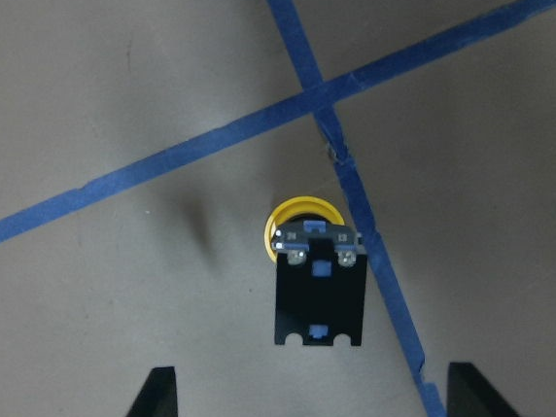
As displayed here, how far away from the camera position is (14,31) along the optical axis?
0.645 ft

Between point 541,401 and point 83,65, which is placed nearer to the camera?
point 83,65

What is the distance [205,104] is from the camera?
205 mm

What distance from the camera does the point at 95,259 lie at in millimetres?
220

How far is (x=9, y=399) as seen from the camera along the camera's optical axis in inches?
9.29

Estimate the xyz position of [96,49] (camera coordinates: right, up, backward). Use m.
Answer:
(-0.080, 0.070, -0.199)

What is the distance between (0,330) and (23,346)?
0.046ft

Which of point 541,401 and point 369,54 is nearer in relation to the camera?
point 369,54

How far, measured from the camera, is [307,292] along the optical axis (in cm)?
14.5

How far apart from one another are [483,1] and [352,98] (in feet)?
0.227

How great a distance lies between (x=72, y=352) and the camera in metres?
0.231

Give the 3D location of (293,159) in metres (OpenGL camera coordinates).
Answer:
(0.007, 0.023, -0.211)

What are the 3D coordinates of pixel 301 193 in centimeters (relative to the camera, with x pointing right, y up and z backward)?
(1.1, 0.7, -21.4)

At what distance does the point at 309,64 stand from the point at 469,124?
0.257 ft

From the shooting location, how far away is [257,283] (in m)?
0.224

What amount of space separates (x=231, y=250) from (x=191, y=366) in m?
0.067

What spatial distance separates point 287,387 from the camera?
0.778ft

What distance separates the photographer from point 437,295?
227 millimetres

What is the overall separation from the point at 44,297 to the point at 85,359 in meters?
0.038

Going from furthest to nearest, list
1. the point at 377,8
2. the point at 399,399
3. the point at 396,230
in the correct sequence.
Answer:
the point at 399,399, the point at 396,230, the point at 377,8

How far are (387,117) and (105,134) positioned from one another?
13.0cm

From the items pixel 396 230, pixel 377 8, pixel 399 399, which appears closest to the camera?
pixel 377 8
